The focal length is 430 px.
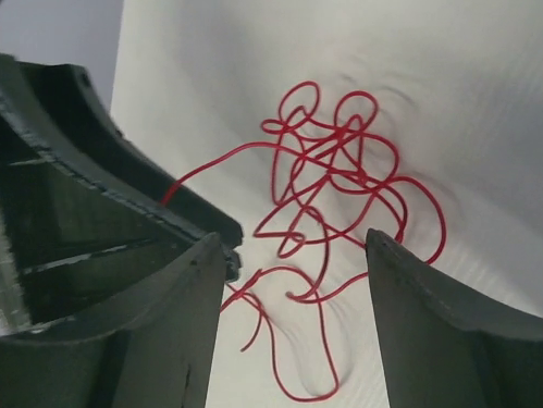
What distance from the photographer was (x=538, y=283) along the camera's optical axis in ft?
0.44

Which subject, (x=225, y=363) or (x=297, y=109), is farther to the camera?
(x=225, y=363)

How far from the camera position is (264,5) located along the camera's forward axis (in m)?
0.23

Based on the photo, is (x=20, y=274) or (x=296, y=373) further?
(x=296, y=373)

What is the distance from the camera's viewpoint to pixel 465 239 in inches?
6.02

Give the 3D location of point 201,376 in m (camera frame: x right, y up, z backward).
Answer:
(-0.018, -0.046, -0.116)

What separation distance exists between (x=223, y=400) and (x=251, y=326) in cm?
8.1

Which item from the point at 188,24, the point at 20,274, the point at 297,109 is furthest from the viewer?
the point at 188,24

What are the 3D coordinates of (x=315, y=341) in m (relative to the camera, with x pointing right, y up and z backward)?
(0.023, -0.073, -0.227)

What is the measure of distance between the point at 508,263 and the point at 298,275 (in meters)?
0.11

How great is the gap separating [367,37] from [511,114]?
0.230 feet

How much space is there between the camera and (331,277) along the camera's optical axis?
0.21 metres

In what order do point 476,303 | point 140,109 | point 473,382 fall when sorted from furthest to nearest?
point 140,109
point 476,303
point 473,382

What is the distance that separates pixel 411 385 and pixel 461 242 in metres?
0.08

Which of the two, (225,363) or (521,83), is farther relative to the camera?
(225,363)

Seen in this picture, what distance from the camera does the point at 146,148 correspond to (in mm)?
373

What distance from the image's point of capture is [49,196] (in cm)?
16.4

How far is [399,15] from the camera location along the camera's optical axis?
162mm

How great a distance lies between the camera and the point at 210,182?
0.29m

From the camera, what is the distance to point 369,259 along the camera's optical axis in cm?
14.6

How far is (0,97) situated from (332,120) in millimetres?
130

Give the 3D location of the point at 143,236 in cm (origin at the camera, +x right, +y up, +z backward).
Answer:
(-5.0, -1.3, -17.1)

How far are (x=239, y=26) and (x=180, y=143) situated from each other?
0.11 m
